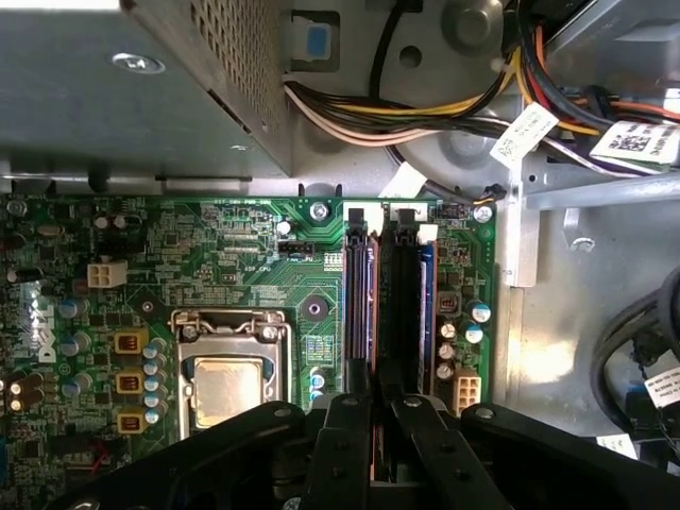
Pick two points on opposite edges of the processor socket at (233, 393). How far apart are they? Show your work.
Physical span ≈ 3.1 cm
Opposite edges: (194, 392), (263, 394)
Span in the image = √((263 − 194)² + (394 − 392)²) = 69 px
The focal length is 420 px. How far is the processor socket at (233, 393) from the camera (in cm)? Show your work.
Depth = focal length × physical span ÷ span in the image = 420 × 3.1 ÷ 69 = 18.9 cm
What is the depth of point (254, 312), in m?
0.186
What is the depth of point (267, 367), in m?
0.187
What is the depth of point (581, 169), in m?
0.188
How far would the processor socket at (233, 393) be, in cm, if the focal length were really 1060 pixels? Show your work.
Depth = focal length × physical span ÷ span in the image = 1060 × 3.1 ÷ 69 = 47.6 cm
